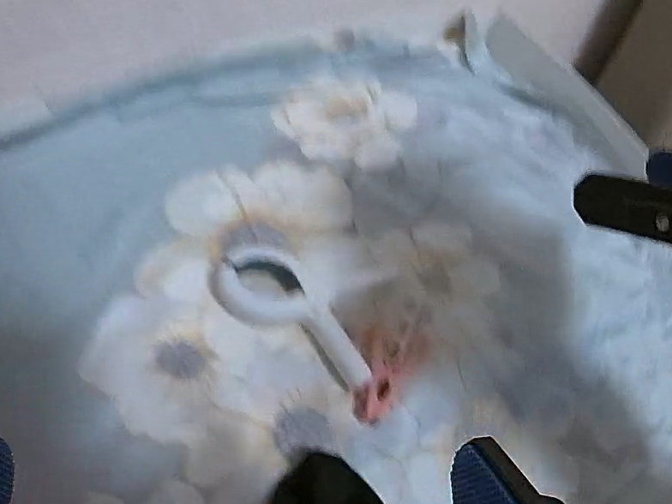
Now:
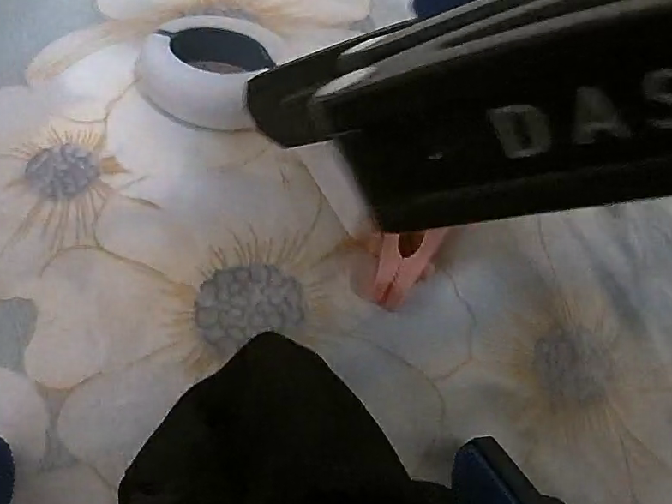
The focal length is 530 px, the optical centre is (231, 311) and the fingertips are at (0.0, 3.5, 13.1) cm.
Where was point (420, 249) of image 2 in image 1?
[388, 388]
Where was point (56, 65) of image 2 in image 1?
[154, 275]
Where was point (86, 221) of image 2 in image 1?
[203, 390]
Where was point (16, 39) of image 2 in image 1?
[115, 248]
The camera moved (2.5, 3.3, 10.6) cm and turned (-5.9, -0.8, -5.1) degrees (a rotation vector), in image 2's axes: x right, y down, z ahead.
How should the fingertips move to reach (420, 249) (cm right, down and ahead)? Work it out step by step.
In image 1: (388, 388)
Lens distortion: too large to triangulate
Estimated depth ≈ 11.2 cm
Right of the camera ≈ 4.2 cm
Down from the camera ≈ -1.4 cm
Offset = (right, down, depth) - fingertips = (4.2, -1.4, 11.2) - (0.0, 3.5, 13.1) = (4.2, -4.9, -1.9) cm
If I closed now, would that point be between the fingertips? no
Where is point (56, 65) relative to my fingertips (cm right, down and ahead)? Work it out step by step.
In image 1: (154, 275)
Lens distortion: too large to triangulate
Estimated depth ≈ 15.0 cm
Right of the camera ≈ -5.6 cm
Down from the camera ≈ -7.9 cm
Offset = (right, down, depth) - fingertips = (-5.6, -7.9, 15.0) - (0.0, 3.5, 13.1) = (-5.6, -11.4, 1.9) cm
If I closed now, would that point be between the fingertips? no
